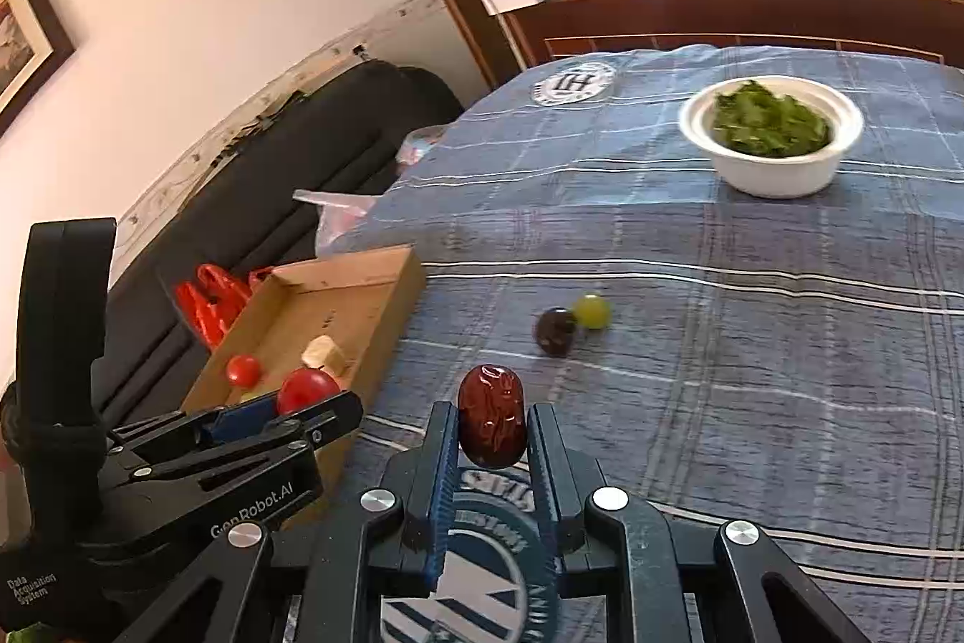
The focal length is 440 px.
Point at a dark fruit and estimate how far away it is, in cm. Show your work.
Location: (490, 396)
Edges: (488, 365), (495, 468)
Span in the image = √((495 − 488)² + (468 − 365)²) = 103 px
Actual span ≈ 3.0 cm
Depth = focal length × actual span ÷ span in the image = 440 × 3.0 ÷ 103 = 12.8 cm
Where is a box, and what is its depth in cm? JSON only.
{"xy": [359, 298], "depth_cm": 41.4}
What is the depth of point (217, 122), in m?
1.160
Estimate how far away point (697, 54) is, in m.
0.483
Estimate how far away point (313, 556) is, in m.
0.063
